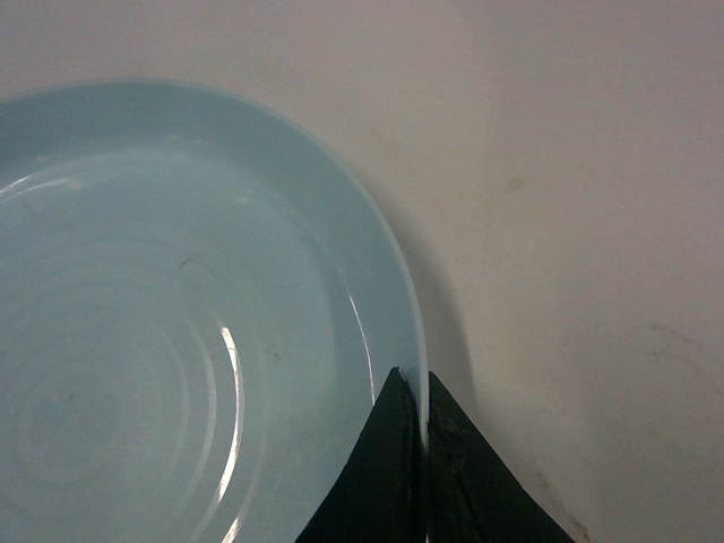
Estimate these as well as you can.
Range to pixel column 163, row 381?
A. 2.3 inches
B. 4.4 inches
B.

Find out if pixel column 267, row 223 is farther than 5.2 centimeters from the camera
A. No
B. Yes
B.

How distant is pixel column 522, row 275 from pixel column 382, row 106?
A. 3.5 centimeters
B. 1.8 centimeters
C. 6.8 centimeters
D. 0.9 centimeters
C.

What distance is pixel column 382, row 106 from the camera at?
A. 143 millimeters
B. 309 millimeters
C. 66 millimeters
A.

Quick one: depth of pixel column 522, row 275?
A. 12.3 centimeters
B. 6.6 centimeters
A.

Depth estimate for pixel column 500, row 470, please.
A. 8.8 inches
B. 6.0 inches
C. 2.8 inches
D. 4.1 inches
C.

